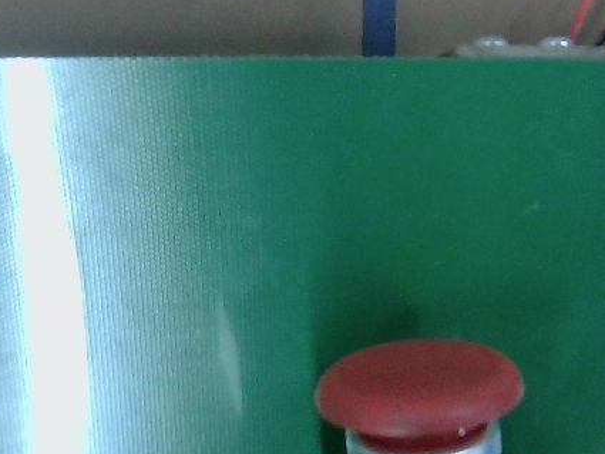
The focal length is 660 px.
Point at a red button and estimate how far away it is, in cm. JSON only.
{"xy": [417, 394], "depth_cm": 12.5}
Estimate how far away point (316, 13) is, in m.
0.205
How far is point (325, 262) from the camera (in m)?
0.151
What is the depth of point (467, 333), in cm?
15.4
